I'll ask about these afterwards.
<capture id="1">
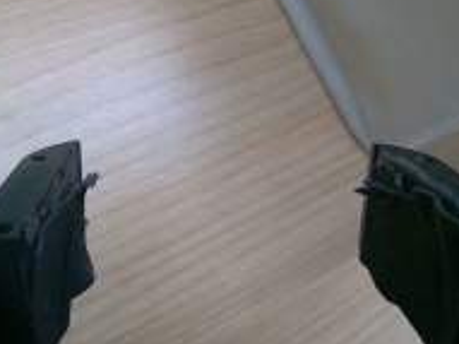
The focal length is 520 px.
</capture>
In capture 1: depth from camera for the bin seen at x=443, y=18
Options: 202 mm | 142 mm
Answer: 142 mm
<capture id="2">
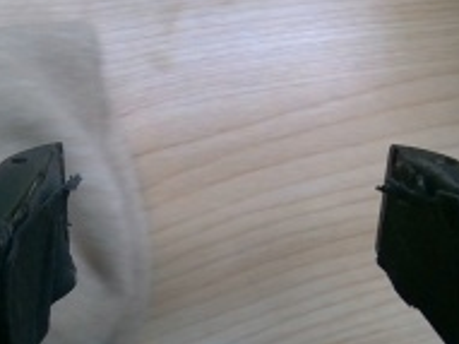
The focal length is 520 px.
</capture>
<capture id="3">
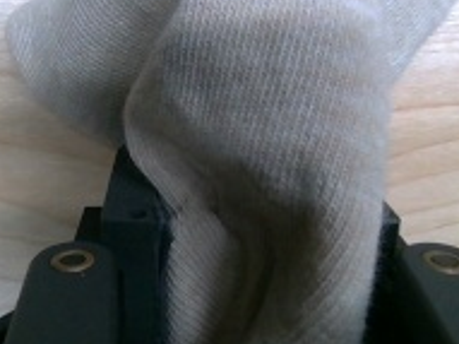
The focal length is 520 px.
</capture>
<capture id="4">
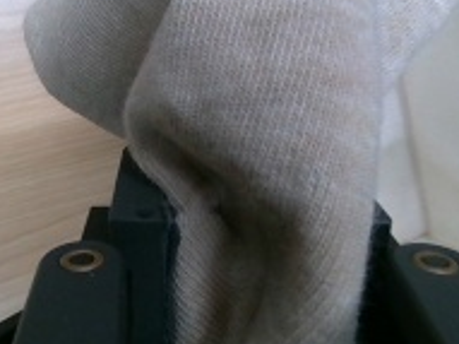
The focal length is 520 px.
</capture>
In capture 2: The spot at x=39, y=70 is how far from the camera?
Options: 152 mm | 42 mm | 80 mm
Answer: 152 mm
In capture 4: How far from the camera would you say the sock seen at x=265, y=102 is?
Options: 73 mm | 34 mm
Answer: 73 mm
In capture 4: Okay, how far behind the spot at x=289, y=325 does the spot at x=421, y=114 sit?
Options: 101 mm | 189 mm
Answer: 189 mm
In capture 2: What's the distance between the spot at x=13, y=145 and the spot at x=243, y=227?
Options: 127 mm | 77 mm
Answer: 77 mm
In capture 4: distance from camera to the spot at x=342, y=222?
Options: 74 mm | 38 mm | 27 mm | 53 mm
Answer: 74 mm
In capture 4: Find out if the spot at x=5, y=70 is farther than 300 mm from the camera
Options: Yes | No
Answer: No
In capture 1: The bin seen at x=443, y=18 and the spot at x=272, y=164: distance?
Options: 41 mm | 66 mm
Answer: 66 mm
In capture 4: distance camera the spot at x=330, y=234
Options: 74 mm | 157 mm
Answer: 74 mm
